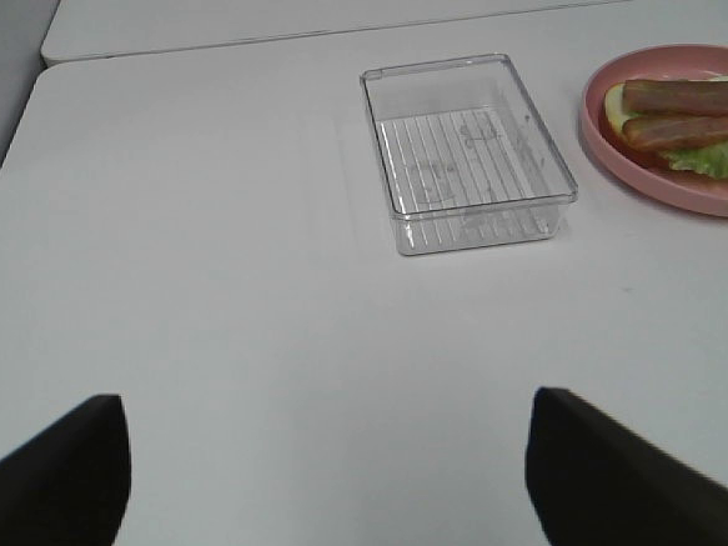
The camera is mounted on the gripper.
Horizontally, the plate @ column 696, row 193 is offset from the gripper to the right.
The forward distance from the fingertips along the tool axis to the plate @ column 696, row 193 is 34.9 centimeters.
